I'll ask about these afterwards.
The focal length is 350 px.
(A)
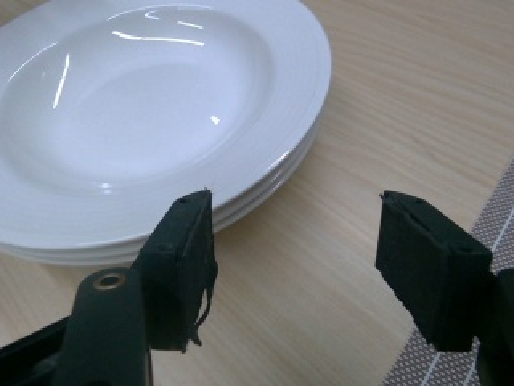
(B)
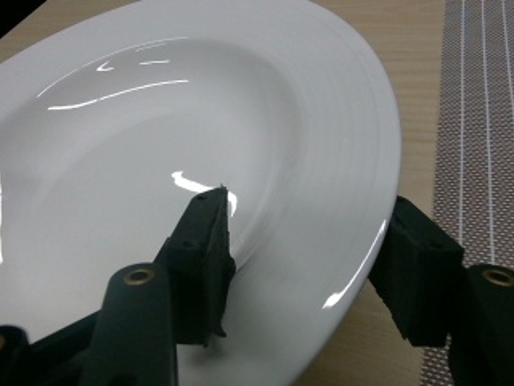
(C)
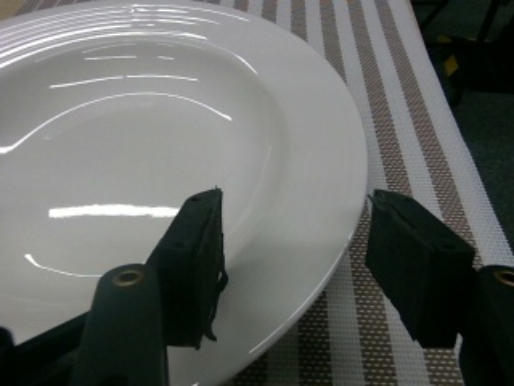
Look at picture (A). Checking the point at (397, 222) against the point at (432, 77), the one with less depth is the point at (397, 222).
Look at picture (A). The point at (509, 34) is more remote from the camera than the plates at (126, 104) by 3.7cm.
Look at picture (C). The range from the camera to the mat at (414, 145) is 19.3cm.
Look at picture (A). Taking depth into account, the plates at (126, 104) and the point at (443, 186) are 20.5cm apart.
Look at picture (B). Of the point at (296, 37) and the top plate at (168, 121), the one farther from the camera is the top plate at (168, 121).
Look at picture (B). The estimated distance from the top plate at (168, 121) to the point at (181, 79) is 2.2cm.
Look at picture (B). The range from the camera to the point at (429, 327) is 7.2cm.
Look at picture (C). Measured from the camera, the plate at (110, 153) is 17.5cm away.
